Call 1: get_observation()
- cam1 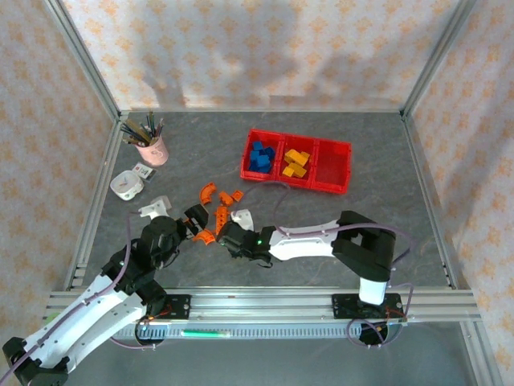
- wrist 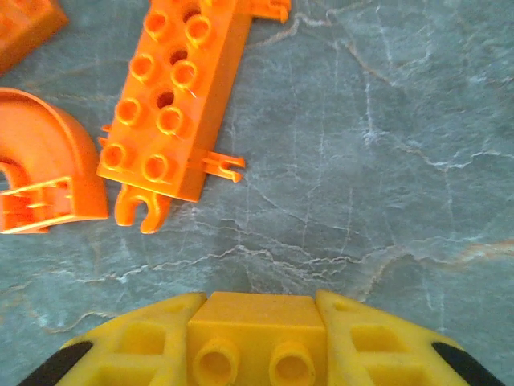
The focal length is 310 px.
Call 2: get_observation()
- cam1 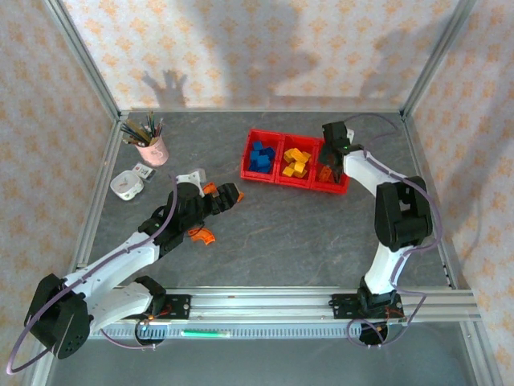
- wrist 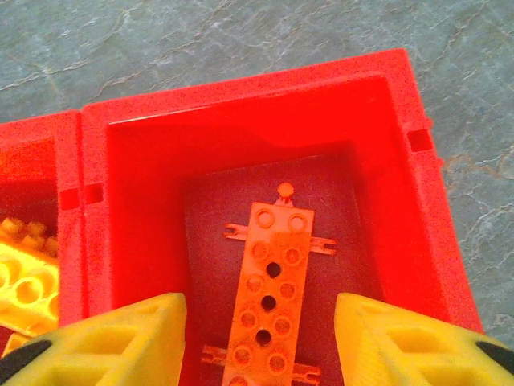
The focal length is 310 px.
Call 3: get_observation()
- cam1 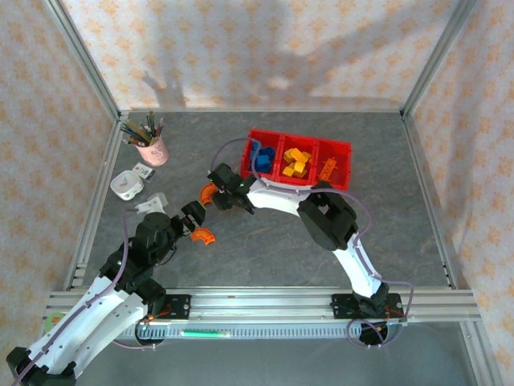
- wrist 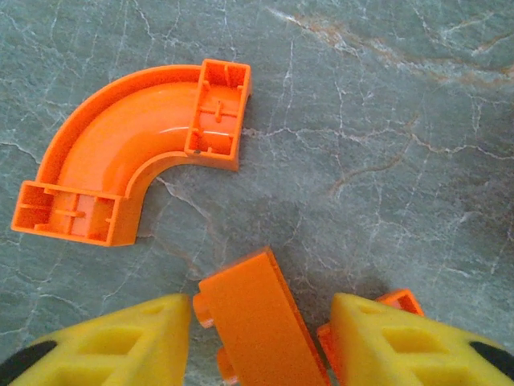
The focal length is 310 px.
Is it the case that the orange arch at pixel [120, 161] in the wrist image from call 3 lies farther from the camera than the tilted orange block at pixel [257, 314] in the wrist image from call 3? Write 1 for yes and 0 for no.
1

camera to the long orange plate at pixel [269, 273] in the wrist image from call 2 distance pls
Around 14.9 centimeters

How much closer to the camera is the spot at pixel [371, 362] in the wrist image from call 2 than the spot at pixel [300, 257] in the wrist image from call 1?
4.4 centimeters

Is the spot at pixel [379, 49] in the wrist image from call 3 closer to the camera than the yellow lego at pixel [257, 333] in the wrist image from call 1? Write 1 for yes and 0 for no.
0

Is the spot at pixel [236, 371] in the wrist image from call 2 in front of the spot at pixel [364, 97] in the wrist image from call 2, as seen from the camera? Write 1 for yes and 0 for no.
0

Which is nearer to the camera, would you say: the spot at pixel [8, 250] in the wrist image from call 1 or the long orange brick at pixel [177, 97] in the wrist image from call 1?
The long orange brick at pixel [177, 97] in the wrist image from call 1

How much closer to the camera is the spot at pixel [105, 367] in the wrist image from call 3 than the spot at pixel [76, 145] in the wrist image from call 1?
6.2 centimeters

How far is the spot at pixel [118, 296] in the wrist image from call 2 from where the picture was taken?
Around 10.2 centimeters

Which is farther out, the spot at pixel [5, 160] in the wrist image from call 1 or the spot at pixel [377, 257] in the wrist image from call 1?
The spot at pixel [5, 160] in the wrist image from call 1

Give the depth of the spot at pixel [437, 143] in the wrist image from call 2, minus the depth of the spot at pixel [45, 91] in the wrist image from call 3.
6.0 centimeters

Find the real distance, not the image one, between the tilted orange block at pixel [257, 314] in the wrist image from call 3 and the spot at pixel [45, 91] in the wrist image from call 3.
Around 11.5 centimeters

